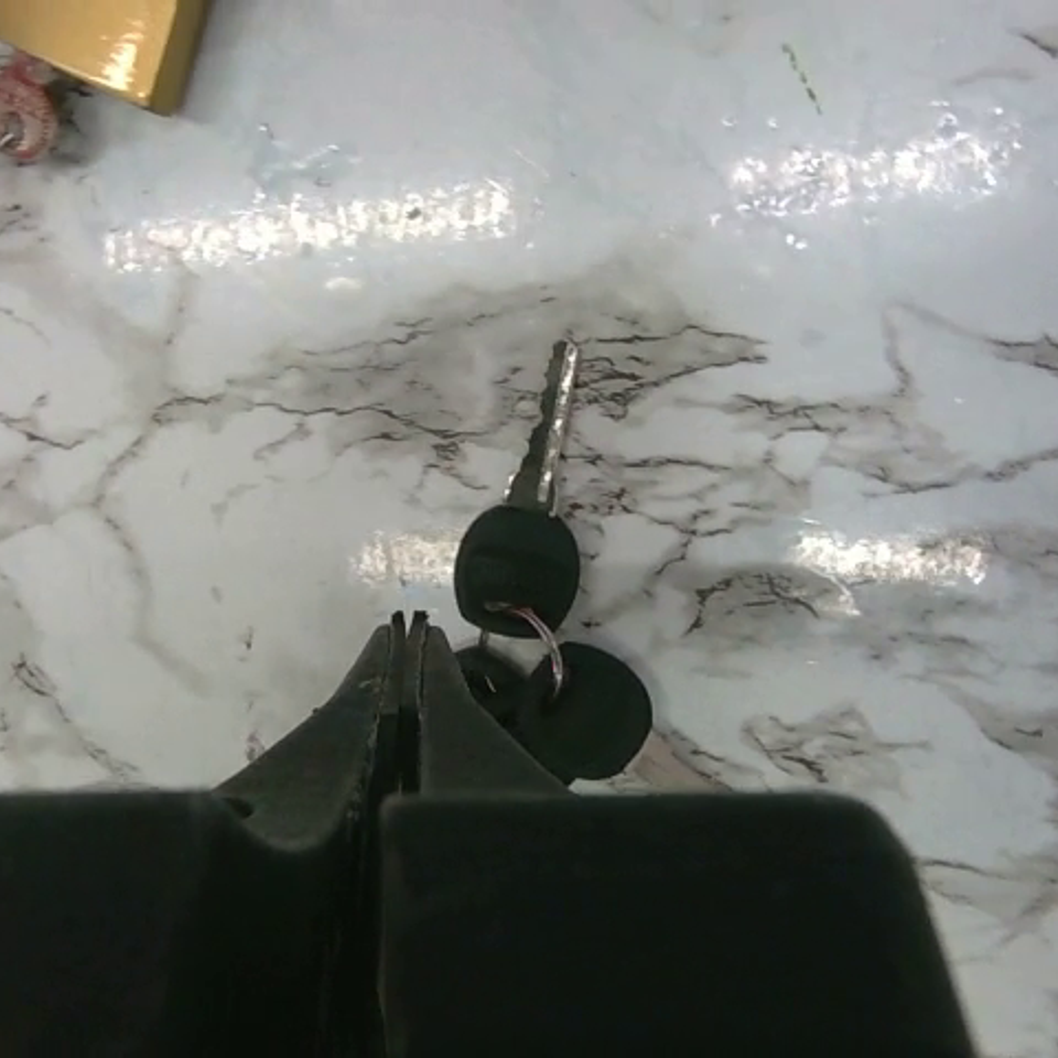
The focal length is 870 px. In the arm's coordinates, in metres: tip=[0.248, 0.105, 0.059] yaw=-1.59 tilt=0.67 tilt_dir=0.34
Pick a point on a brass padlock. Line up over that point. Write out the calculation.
Brass padlock: pixel (128, 49)
Spot straight below the gripper: (465, 583)
Error right in the image: about -0.066 m
Error up in the image: about 0.107 m
Image right, in the arm's axes = (cos(yaw), sin(yaw)) = (cos(-1.59), sin(-1.59)) = (-0.019, -1.000)
Image up, in the arm's axes = (-sin(yaw), cos(yaw)) = (1.000, -0.019)
Move = error right * image right + error up * image up = -0.066 * (-0.019, -1.000) + 0.107 * (1.000, -0.019) = (0.108, 0.064) m
New position = tip + move = (0.248, 0.105) + (0.108, 0.064) = (0.356, 0.169) m
Distance to move = sqrt(0.108^2 + 0.064^2) = 0.126 m
Lined up before the move (within 0.02 m)? 0.126 >= 0.02, so no
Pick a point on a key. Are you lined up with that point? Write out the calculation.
Key: pixel (585, 732)
Spot straight below the gripper: (465, 583)
Error right in the image: about 0.027 m
Error up in the image: about -0.031 m
Image right, in the arm's axes = (cos(yaw), sin(yaw)) = (cos(-1.59), sin(-1.59)) = (-0.019, -1.000)
Image up, in the arm's axes = (-sin(yaw), cos(yaw)) = (1.000, -0.019)
Move = error right * image right + error up * image up = 0.027 * (-0.019, -1.000) + (-0.031) * (1.000, -0.019) = (-0.032, -0.026) m
New position = tip + move = (0.248, 0.105) + (-0.032, -0.026) = (0.216, 0.079) m
Distance to move = sqrt((-0.032)^2 + (-0.026)^2) = 0.041 m
Lined up (within 0.02 m)? 0.041 >= 0.02, so no
